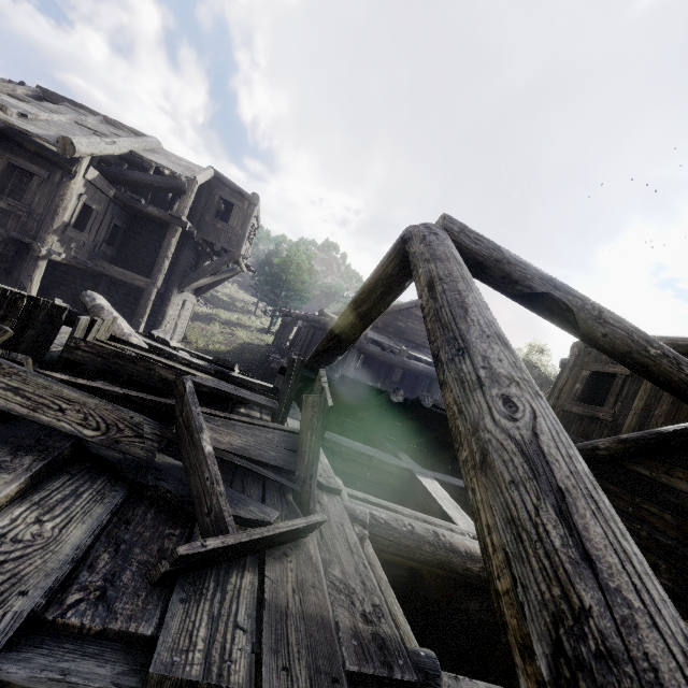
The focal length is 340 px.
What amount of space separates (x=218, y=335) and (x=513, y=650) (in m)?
27.1

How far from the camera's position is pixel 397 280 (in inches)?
162

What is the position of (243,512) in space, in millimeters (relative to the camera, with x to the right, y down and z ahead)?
(-616, 1031, 2107)

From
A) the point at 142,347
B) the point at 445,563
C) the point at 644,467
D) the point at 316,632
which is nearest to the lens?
the point at 316,632

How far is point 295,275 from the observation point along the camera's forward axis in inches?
1357

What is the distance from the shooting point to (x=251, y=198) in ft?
53.5

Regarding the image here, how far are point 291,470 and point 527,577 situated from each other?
2.08 meters

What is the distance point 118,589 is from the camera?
138 centimetres

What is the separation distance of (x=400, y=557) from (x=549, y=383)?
21394mm

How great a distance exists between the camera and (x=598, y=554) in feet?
2.99

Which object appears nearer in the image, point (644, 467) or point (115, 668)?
point (115, 668)

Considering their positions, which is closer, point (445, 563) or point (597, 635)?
point (597, 635)

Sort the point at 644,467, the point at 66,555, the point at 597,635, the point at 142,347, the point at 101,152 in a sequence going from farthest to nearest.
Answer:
the point at 101,152
the point at 644,467
the point at 142,347
the point at 66,555
the point at 597,635

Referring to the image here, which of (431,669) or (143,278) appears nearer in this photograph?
(431,669)

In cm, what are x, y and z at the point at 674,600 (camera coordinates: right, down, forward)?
(398, 308, 414)

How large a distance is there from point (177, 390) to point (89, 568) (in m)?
1.05

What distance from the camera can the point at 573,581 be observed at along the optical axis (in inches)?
34.4

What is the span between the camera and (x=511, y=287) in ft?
12.8

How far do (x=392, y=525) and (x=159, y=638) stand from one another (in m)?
2.58

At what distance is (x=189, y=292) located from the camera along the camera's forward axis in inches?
750

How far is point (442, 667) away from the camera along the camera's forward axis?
6.97 meters

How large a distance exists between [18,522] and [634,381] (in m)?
10.7

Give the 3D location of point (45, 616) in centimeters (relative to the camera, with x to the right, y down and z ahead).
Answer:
(-102, 93, 118)
